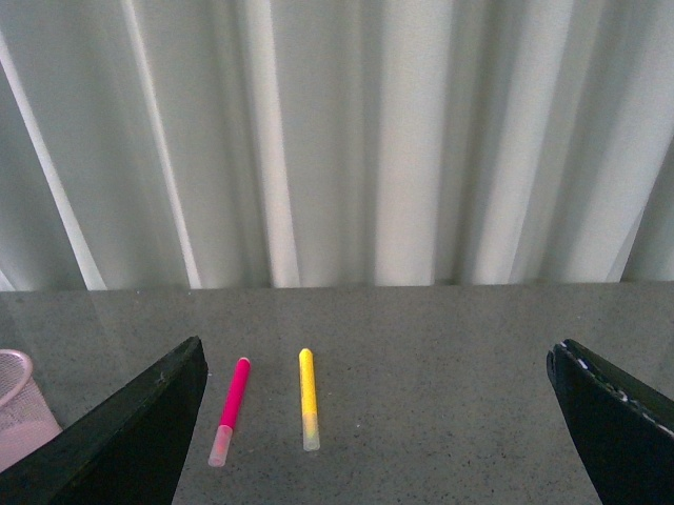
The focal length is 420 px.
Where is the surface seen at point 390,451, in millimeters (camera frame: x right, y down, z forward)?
(50, 186, 399)

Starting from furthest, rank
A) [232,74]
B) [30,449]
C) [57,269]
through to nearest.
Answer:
[57,269], [232,74], [30,449]

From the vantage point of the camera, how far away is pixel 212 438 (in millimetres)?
416

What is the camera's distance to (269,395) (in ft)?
1.52

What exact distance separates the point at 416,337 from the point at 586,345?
211 millimetres

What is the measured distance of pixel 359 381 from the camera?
478 mm

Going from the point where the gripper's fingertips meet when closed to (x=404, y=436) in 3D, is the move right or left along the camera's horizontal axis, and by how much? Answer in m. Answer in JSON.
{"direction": "right", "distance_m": 0.059}

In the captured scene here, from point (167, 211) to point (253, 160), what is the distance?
0.495ft

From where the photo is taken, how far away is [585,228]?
24.55 inches

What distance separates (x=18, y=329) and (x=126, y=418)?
64.7cm

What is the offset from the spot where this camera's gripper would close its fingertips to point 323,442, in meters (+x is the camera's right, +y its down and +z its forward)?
(-0.021, 0.159, 0.309)

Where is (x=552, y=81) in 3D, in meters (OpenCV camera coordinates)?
(0.251, -0.206, 0.485)

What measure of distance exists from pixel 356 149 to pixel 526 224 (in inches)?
10.38

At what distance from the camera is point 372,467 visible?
1.262 feet

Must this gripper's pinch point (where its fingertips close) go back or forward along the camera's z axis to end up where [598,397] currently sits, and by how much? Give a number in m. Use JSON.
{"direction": "back", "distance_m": 0.019}

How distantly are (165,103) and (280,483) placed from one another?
44.0cm

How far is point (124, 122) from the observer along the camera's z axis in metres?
0.57

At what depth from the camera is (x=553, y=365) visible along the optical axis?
9.9 cm

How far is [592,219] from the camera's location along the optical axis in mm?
610

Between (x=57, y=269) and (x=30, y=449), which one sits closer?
(x=30, y=449)

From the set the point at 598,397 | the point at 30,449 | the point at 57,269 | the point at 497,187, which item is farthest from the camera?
the point at 57,269

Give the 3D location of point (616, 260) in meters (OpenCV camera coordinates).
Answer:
(0.427, 0.004, 0.635)

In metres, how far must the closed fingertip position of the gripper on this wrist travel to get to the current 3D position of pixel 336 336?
0.46

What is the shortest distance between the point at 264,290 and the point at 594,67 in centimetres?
54.1

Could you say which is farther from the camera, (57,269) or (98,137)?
(57,269)

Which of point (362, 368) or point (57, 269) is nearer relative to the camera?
point (362, 368)

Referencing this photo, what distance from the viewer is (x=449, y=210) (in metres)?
0.63
